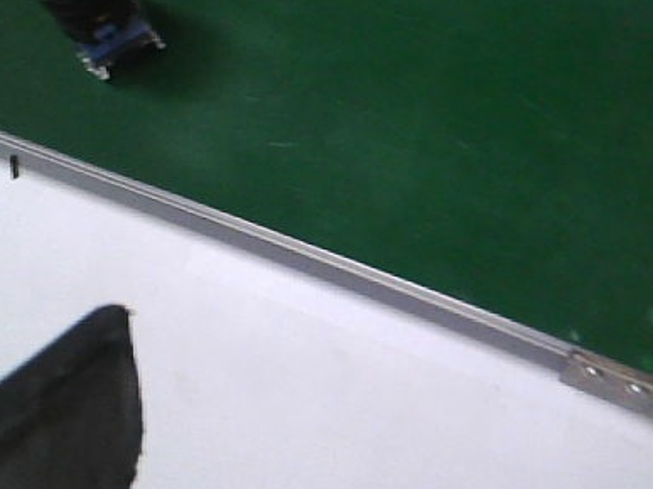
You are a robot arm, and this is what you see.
**Question:** By how much, and which way, is the green conveyor belt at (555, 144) off to the side of the gripper?
**Answer:** right 2.1 inches

